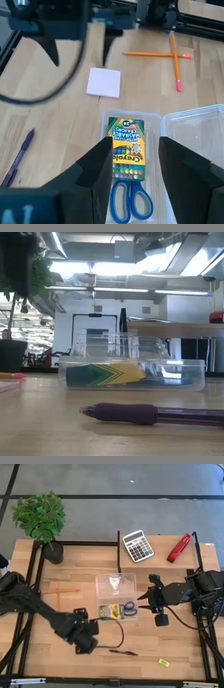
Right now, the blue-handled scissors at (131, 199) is 29 centimeters from the gripper tips.
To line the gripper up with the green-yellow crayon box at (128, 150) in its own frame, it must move 14 centimeters down.
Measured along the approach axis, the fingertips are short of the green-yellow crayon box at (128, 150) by 23 centimeters.
